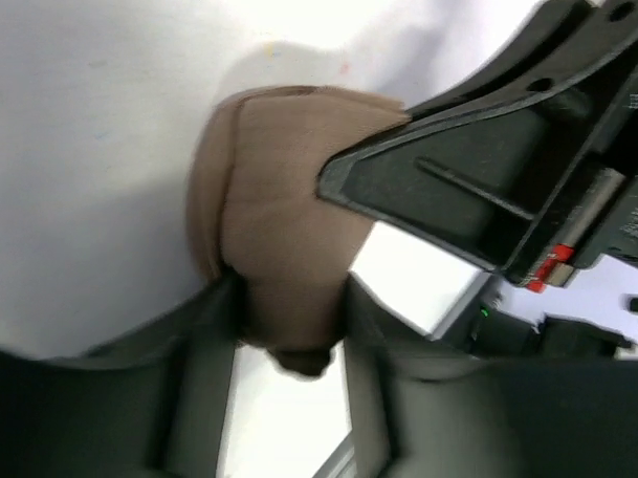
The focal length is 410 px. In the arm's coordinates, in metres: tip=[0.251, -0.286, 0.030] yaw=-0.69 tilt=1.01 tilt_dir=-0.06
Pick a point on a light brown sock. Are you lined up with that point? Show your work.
Light brown sock: at (258, 220)
Going straight down, the gripper lands at: (290, 277)
Error right in the picture ≈ -0.015 m
Error up in the picture ≈ 0.026 m
Picture right, in the arm's axes = (cos(yaw), sin(yaw)) = (cos(-0.69), sin(-0.69)) = (0.771, -0.637)
Picture up, in the arm's axes = (-sin(yaw), cos(yaw)) = (0.637, 0.771)
Move = error right × picture right + error up × picture up = -0.015 × (0.771, -0.637) + 0.026 × (0.637, 0.771) = (0.005, 0.030) m
Target = tip + move = (0.251, -0.286) + (0.005, 0.030) = (0.256, -0.256) m
Length of the move = √(0.005² + 0.030²) = 0.030 m
Lined up (within 0.02 m)? 0.030 ≥ 0.02, so no
